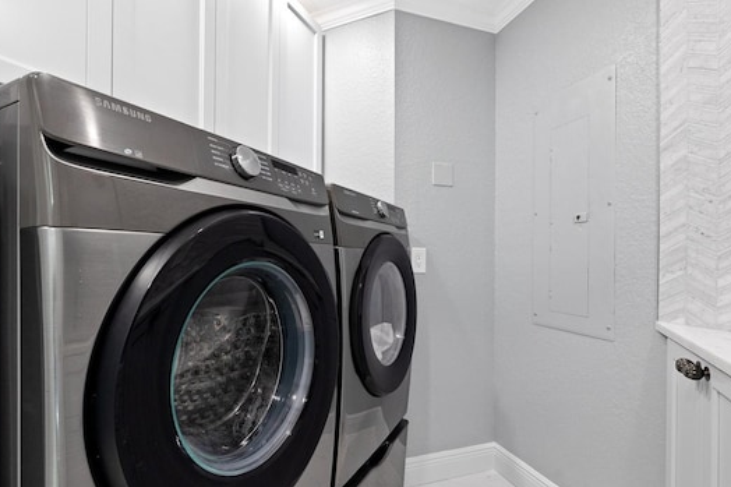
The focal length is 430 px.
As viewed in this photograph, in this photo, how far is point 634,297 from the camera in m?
1.47

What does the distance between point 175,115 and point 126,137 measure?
0.75 meters

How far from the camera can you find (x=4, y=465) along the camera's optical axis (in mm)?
570

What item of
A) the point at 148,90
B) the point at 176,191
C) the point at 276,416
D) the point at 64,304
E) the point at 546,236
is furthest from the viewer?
the point at 546,236

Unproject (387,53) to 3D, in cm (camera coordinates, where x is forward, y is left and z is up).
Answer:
(204, -10, 88)

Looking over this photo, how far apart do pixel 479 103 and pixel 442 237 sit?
71 centimetres

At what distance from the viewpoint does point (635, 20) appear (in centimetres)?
151

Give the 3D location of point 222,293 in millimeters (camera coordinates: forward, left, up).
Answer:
(847, 288, -102)

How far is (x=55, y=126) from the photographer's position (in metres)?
0.56

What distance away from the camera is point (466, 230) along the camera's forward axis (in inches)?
83.9

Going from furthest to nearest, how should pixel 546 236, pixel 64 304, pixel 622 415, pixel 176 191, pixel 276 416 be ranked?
pixel 546 236
pixel 622 415
pixel 276 416
pixel 176 191
pixel 64 304

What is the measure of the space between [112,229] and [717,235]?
1.51 meters

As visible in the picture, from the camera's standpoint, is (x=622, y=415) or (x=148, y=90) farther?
(x=622, y=415)

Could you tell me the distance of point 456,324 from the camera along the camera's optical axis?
2.09 meters

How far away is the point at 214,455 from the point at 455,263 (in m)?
1.52

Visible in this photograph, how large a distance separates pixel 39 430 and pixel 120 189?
1.12 feet

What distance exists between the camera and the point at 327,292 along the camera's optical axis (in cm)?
103

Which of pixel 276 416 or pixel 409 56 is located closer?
pixel 276 416

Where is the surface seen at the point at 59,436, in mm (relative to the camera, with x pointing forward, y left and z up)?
(537, 400, -252)

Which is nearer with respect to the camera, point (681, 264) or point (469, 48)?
point (681, 264)

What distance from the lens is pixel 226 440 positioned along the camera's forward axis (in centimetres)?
86

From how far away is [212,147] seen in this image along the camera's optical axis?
797 millimetres

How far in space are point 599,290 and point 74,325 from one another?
163cm
